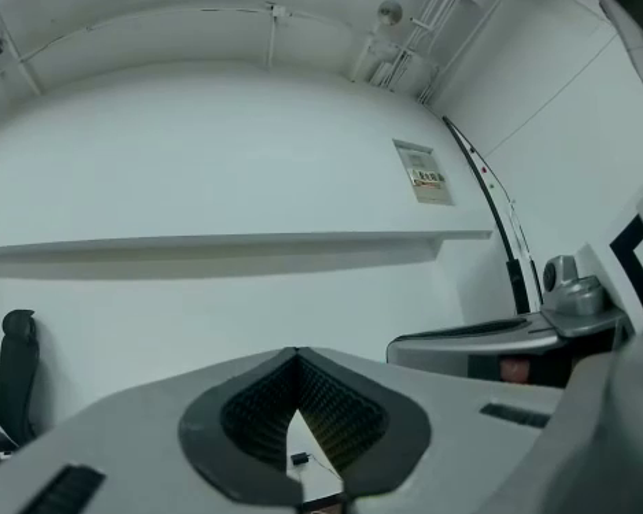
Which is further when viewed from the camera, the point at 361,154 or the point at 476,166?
the point at 361,154

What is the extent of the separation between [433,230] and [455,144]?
1.40 metres

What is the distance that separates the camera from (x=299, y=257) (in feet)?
3.78

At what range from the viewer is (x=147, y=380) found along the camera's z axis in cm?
69.2

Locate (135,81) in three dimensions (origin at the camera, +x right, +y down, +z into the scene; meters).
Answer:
(-1.447, -1.417, 0.920)

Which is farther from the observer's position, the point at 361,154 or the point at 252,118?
the point at 361,154

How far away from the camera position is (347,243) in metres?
1.29

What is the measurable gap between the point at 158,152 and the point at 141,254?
57.4 centimetres

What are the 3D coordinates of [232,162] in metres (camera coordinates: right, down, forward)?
(-0.470, -0.511, 0.978)

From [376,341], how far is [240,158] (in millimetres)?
1284

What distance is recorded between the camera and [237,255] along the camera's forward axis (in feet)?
3.40

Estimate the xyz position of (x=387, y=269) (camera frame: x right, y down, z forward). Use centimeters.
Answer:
(42.5, 8.1, 132.5)

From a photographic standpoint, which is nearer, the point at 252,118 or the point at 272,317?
the point at 272,317

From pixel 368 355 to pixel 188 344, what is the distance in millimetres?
937

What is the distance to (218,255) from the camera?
1.00 m

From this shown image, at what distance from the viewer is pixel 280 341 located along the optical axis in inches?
38.42

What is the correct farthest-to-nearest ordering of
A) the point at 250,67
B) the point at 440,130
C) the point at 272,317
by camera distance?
the point at 440,130, the point at 250,67, the point at 272,317

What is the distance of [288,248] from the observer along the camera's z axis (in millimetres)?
1145

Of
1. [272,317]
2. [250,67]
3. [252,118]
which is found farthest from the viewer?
[250,67]

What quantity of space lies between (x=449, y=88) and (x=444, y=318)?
7.659 feet

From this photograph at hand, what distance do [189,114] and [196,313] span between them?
1221 millimetres

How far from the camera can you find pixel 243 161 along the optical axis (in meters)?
1.00

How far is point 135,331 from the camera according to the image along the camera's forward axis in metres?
0.74
